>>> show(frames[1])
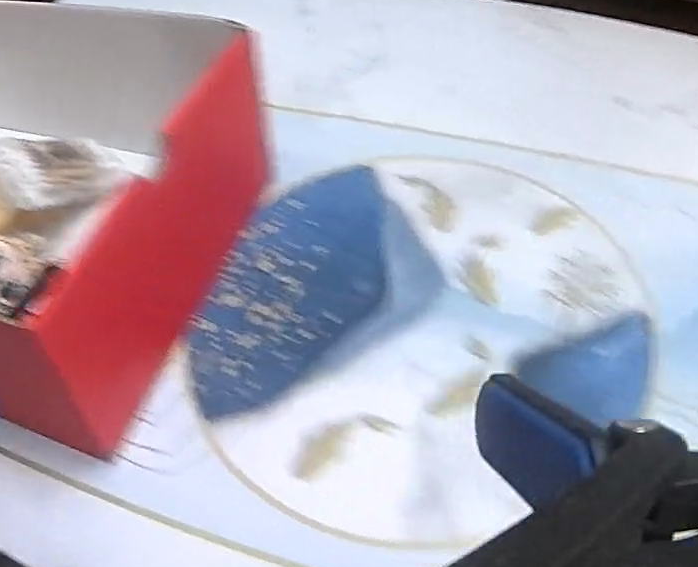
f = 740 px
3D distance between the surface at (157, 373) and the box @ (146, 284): 55mm
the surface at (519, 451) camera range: 117mm
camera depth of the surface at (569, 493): 79mm
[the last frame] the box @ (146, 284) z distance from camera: 327mm
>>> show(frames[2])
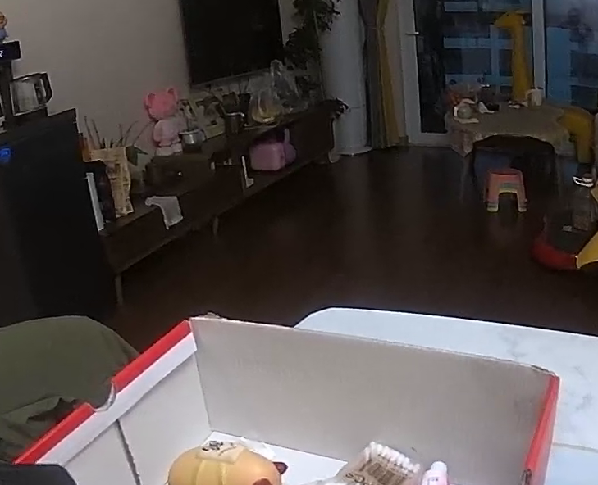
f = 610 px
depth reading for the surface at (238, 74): 3883mm
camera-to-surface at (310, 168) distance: 4487mm
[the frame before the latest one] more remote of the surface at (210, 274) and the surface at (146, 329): the surface at (210, 274)
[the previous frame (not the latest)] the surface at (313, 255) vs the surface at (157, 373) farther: the surface at (313, 255)
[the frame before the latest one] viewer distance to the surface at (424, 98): 502mm
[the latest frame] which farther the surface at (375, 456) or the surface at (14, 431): the surface at (14, 431)
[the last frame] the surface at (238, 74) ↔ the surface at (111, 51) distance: 1135mm
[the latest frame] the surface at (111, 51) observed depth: 2886mm
